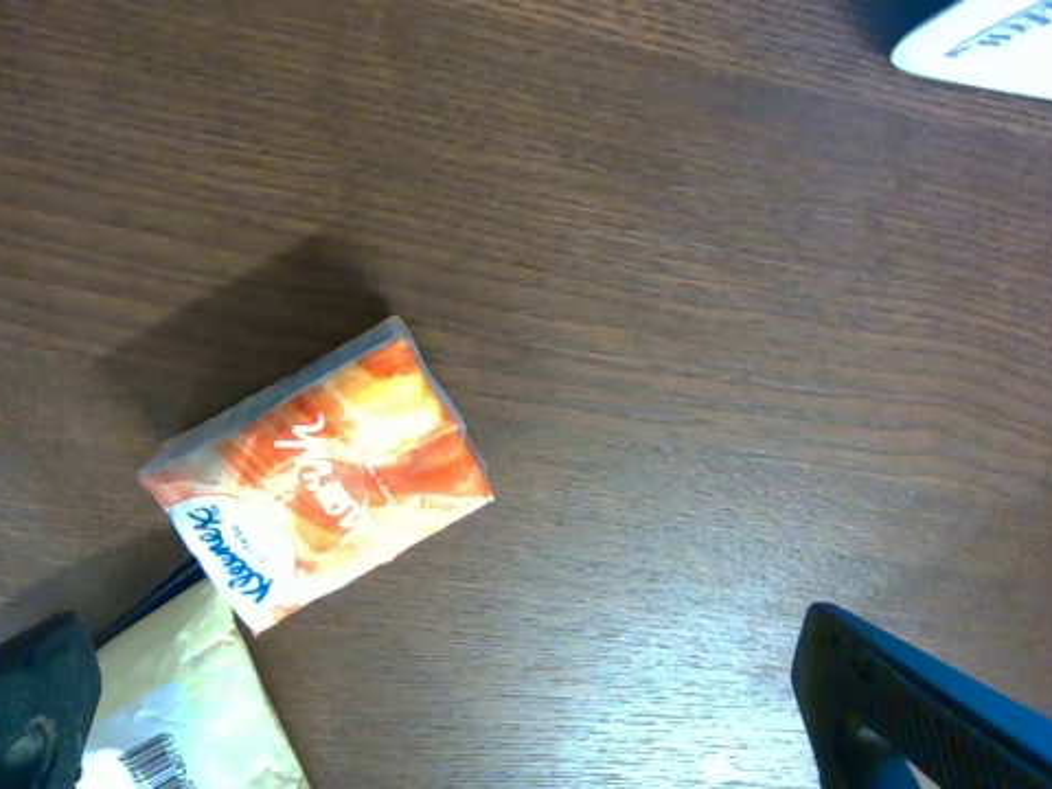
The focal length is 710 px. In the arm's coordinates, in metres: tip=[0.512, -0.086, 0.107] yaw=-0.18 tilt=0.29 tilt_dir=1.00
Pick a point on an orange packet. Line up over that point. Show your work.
Orange packet: pixel (329, 472)
Spot straight below the gripper: (409, 470)
Gap right in the picture: about -0.019 m
Gap up in the picture: about 0.000 m
Picture right, in the arm's axes = (cos(yaw), sin(yaw)) = (cos(-0.18), sin(-0.18)) = (0.984, -0.179)
Picture up, in the arm's axes = (-sin(yaw), cos(yaw)) = (0.179, 0.984)
Move = gap right * picture right + gap up * picture up = -0.019 * (0.984, -0.179) + 0.000 * (0.179, 0.984) = (-0.019, 0.003) m
New position = tip + move = (0.512, -0.086) + (-0.019, 0.003) = (0.493, -0.083) m
Length of the move = sqrt((-0.019)^2 + 0.003^2) = 0.019 m
Lined up already (within 0.02 m)? 0.019 < 0.02, so yes
